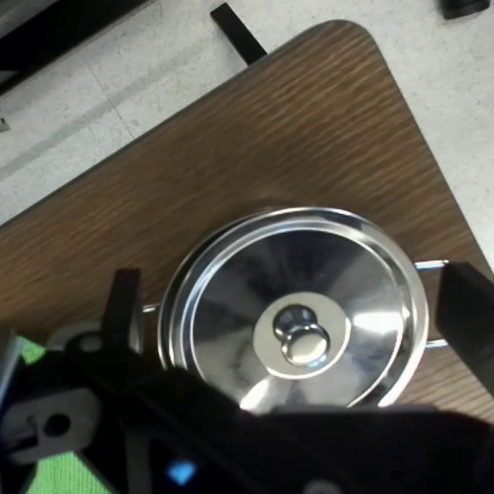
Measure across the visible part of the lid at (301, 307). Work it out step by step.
Real size ~ 10.5 cm
Opposite edges: (158, 316), (426, 301)
Size in pixels = sqrt((426 - 158)**2 + (316 - 301)**2) = 268 px
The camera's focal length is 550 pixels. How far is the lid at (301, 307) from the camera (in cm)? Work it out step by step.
Depth = focal length * real size / size in pixels = 550 * 10.5 / 268 = 21.5 cm
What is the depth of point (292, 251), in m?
0.206
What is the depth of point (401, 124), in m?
0.226
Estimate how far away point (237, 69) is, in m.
0.896
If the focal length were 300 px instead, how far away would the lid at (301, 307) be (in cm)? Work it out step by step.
Depth = focal length * real size / size in pixels = 300 * 10.5 / 268 = 11.8 cm
